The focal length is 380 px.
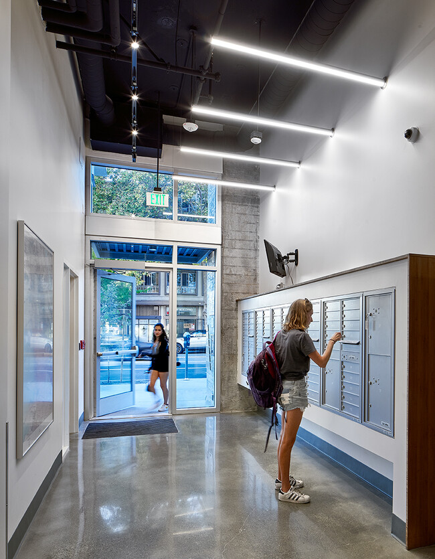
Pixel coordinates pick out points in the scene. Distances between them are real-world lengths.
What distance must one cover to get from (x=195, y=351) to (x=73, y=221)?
10.0 feet

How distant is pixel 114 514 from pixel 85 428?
2477mm

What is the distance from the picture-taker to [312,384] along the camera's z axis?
3699 mm

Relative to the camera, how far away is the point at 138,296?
21.8 feet

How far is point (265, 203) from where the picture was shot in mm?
6078

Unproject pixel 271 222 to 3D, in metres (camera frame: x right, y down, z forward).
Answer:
(0.84, -0.88, 5.82)

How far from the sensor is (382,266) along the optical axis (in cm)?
274

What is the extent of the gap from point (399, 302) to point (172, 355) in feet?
13.0

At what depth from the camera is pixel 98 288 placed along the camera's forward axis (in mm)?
5711

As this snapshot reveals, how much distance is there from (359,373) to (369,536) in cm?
107

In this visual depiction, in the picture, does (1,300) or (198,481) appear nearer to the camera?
(1,300)

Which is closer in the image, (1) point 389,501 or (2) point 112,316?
(1) point 389,501

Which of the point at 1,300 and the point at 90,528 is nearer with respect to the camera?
the point at 1,300

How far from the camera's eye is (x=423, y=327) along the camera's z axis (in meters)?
2.42

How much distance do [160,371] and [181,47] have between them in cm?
450

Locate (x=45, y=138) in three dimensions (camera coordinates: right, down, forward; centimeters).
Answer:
(-140, -115, 305)

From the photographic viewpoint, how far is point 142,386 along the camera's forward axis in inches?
301

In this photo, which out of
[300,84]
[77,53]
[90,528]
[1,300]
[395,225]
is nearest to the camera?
[1,300]

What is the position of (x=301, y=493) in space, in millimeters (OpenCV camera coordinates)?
(673, 1715, 3004)

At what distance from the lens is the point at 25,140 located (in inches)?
97.1

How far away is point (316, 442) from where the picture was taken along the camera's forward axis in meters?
4.17

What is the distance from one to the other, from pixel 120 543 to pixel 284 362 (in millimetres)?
1649

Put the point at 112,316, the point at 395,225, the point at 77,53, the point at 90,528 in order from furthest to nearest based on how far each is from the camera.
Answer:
the point at 112,316, the point at 77,53, the point at 395,225, the point at 90,528
